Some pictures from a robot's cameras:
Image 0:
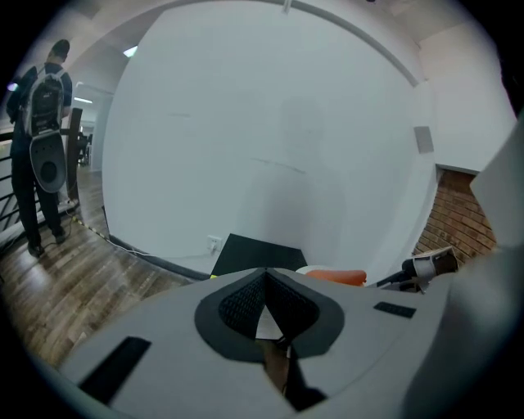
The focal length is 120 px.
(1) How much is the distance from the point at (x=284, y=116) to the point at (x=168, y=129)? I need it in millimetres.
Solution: ~572 mm
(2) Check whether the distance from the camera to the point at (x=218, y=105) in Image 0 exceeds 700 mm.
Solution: no
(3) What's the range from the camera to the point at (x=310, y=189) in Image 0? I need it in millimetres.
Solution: ~595 mm
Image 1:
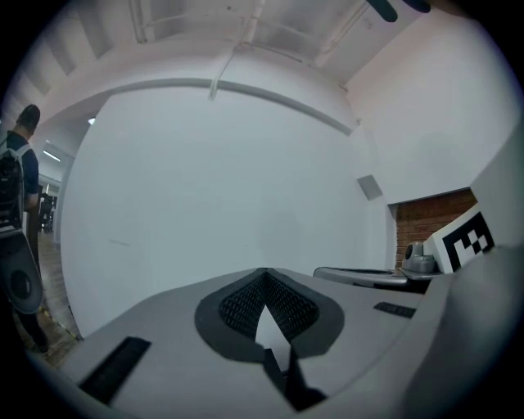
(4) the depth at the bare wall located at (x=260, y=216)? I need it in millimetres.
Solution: ~590 mm
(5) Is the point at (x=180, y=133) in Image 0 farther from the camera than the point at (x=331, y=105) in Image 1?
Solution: no
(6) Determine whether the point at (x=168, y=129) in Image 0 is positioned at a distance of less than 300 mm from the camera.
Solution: no
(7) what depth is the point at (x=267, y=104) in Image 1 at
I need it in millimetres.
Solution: ~703 mm
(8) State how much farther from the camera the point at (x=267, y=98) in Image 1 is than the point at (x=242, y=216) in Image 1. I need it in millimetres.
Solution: ~142 mm
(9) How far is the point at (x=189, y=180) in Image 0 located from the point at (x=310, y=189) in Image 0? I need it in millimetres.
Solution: ~611 mm
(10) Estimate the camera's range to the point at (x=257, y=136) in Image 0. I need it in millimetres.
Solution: ~512 mm
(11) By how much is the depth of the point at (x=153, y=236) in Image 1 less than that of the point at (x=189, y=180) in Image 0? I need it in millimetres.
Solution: 120 mm
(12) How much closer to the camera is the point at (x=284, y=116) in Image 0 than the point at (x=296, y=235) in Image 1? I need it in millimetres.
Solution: 143 mm
